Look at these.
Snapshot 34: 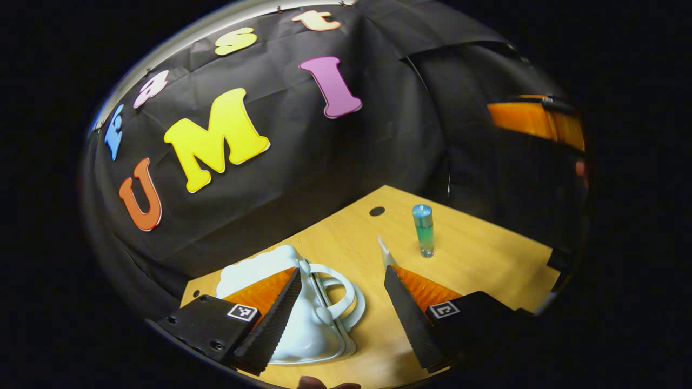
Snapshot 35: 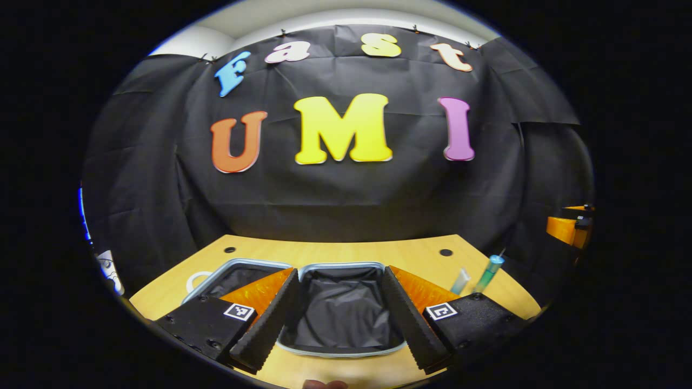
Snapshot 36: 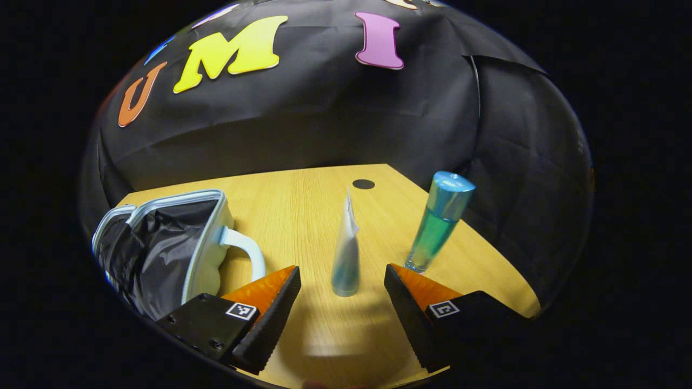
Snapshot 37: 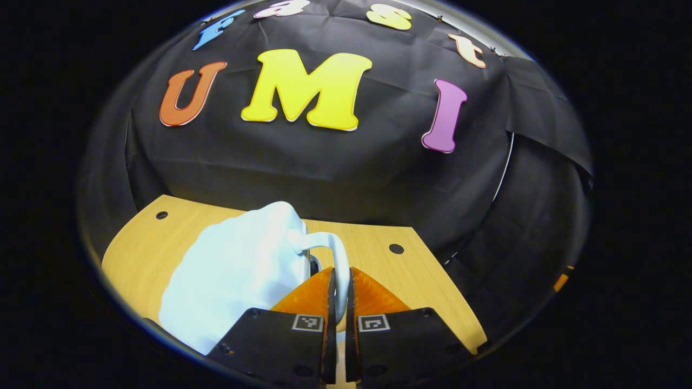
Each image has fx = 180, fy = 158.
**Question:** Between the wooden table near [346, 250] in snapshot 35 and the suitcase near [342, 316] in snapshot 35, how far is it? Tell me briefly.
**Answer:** approx 337 mm

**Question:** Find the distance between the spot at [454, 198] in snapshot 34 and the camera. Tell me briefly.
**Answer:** Approximately 744 mm.

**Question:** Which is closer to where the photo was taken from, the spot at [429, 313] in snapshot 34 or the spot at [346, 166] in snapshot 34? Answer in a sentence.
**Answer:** The spot at [429, 313] in snapshot 34 is nearer the lens.

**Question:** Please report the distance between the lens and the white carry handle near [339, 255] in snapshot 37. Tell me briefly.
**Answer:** Maybe 136 mm.

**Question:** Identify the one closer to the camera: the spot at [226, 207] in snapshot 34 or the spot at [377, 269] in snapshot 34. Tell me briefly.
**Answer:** Should be the spot at [377, 269] in snapshot 34.

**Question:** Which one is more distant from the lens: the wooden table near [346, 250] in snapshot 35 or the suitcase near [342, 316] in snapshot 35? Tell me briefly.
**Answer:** Probably the wooden table.

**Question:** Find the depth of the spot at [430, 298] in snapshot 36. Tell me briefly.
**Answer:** Somewhere near 77 mm.

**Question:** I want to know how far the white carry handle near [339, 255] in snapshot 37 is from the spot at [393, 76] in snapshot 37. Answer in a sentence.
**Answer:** I get 569 mm.

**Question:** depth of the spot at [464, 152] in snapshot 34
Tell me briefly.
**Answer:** Roughly 597 mm from the viewpoint.

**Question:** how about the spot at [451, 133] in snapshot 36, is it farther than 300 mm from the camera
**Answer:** Yes

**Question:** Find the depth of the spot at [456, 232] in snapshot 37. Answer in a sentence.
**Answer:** It's about 637 mm away.

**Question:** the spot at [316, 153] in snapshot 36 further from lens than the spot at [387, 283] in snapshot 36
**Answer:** Yes

